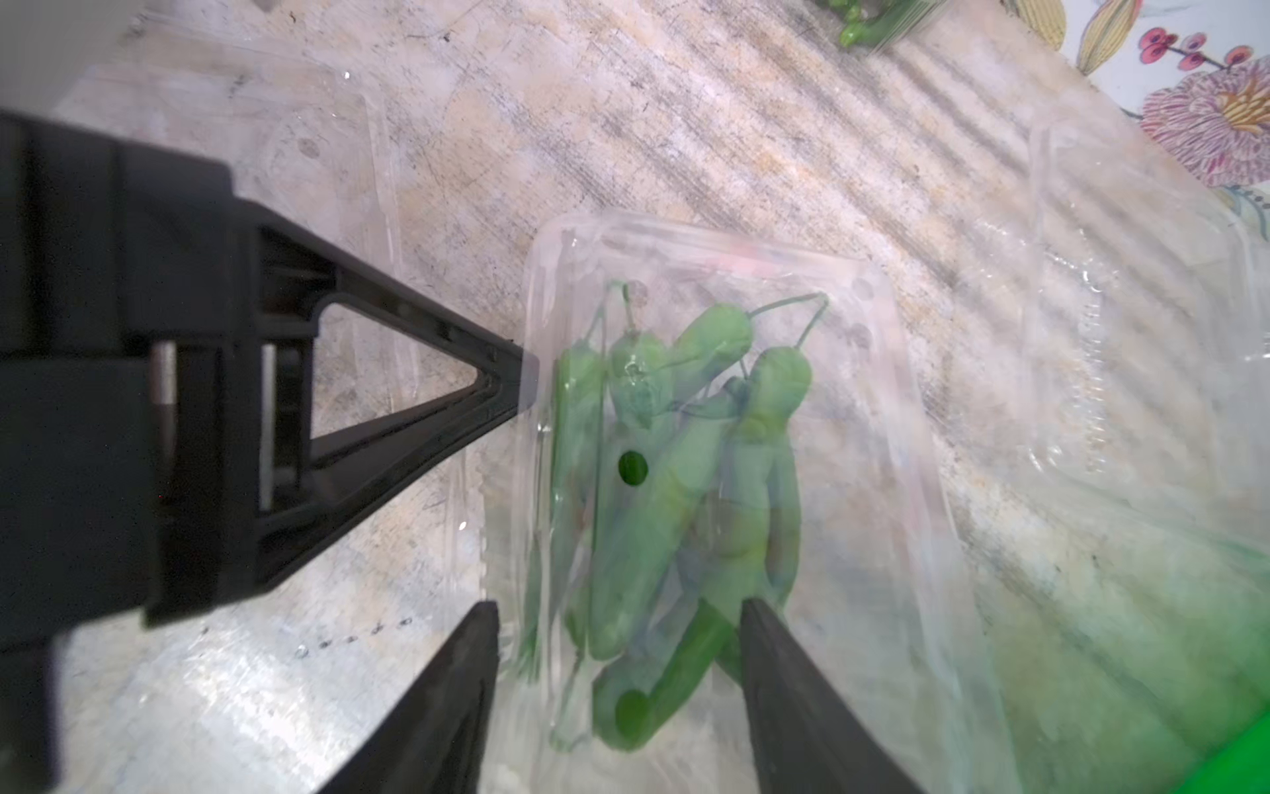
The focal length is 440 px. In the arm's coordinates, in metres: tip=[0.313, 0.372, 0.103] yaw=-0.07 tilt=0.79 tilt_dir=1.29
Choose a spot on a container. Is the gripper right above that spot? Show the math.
Container: pixel (862, 503)
Going straight down, the gripper lands at: (576, 584)
Gap right in the image ≈ 0.138 m
Gap up in the image ≈ 0.032 m
Image right, in the arm's axes = (cos(yaw), sin(yaw)) = (cos(-0.07), sin(-0.07)) = (0.998, -0.070)
Image up, in the arm's axes = (-sin(yaw), cos(yaw)) = (0.070, 0.998)
Move = gap right · image right + gap up · image up = 0.138 · (0.998, -0.070) + 0.032 · (0.070, 0.998) = (0.140, 0.022) m
Goal = tip + move = (0.313, 0.372) + (0.140, 0.022) = (0.453, 0.394) m
Distance to move = √(0.140² + 0.022²) = 0.142 m
Lined up (within 0.02 m)? 0.142 ≥ 0.02, so no
